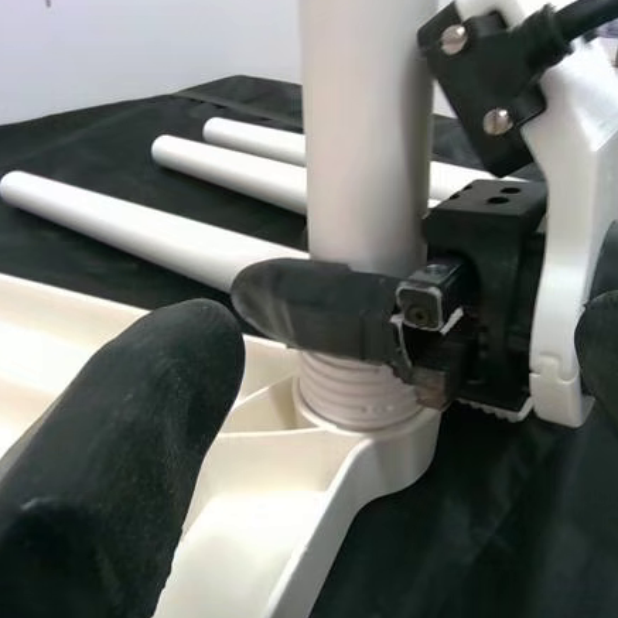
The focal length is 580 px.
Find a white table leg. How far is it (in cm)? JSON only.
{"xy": [364, 105], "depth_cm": 15.7}
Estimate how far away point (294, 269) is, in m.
0.181
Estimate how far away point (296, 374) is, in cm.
22.4
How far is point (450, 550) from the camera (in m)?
0.214
